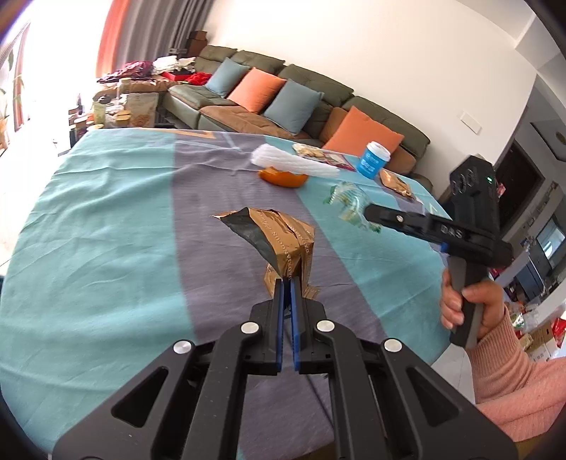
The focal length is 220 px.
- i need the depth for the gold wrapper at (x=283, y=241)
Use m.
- About 0.13 metres
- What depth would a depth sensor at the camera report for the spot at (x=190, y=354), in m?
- About 0.06 metres
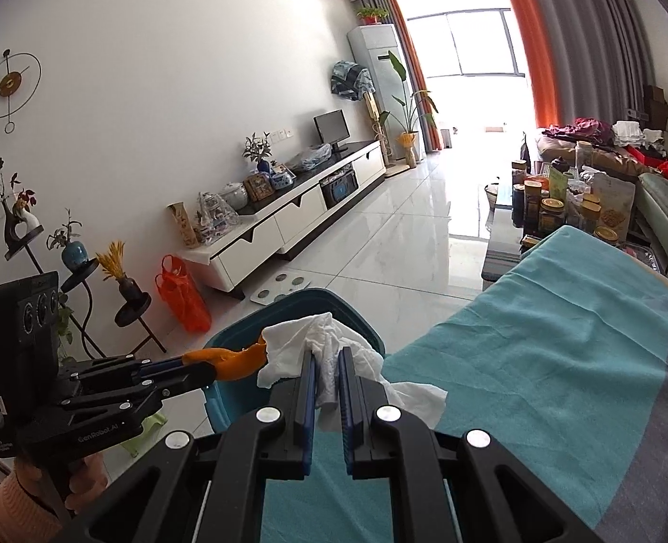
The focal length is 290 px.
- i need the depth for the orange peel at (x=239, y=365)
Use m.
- About 0.18 metres
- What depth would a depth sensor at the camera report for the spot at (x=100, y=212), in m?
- About 1.17 metres
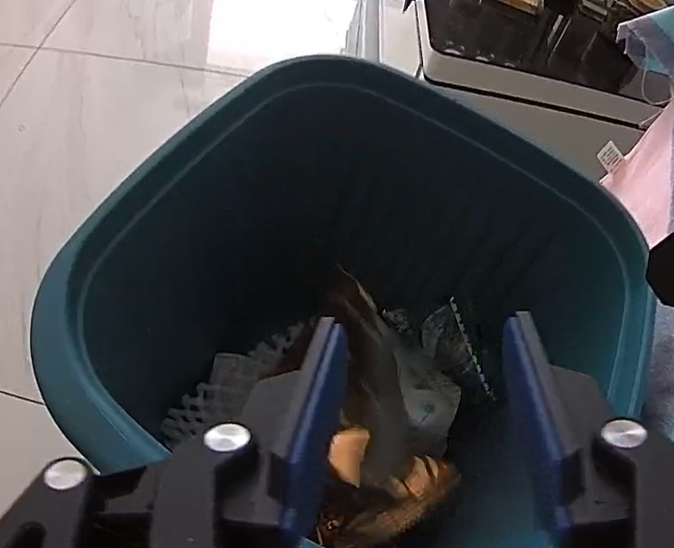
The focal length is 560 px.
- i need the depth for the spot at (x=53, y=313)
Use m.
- About 0.15 metres
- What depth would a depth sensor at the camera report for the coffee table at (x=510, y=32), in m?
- About 0.78 metres
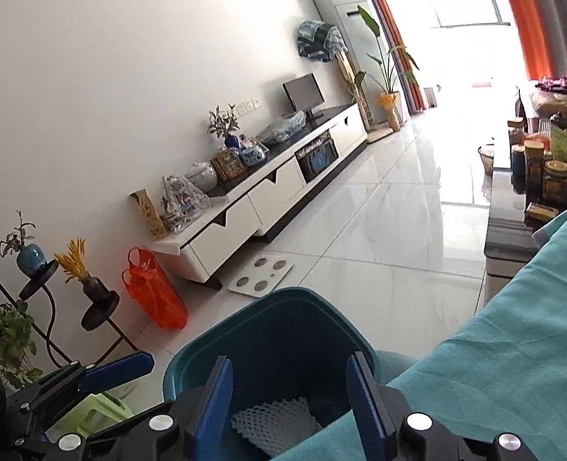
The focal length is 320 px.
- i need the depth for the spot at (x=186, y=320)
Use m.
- About 1.52 metres
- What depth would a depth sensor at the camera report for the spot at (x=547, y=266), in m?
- About 0.18 metres
